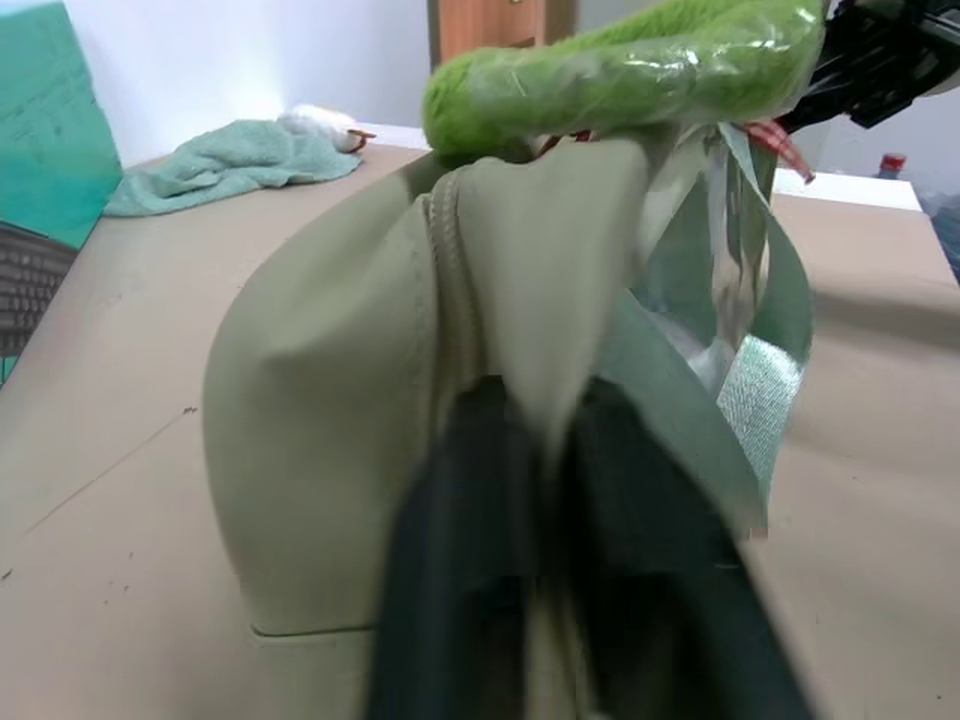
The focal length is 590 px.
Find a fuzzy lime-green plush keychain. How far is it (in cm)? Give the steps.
Pixel: (692, 60)
Edge pixels: (423, 103), (819, 43)
Size in the image = sqrt((819 - 423)**2 + (103 - 43)**2) = 401 px
True size ~ 7.7 cm
Depth = focal length * true size / size in the image = 590 * 7.7 / 401 = 11.3 cm
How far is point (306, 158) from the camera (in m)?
0.620
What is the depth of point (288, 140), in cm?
61.5
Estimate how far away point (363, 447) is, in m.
0.102
